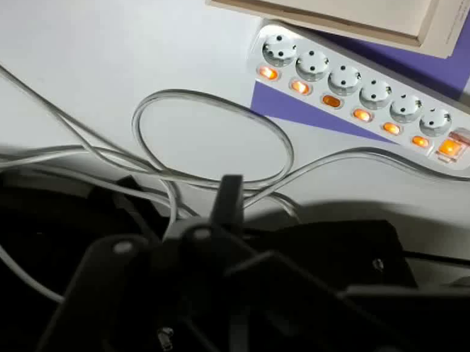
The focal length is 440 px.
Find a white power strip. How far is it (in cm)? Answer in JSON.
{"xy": [296, 63], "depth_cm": 51.6}
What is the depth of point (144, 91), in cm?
58.4
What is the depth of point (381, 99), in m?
0.55
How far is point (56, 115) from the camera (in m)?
0.60
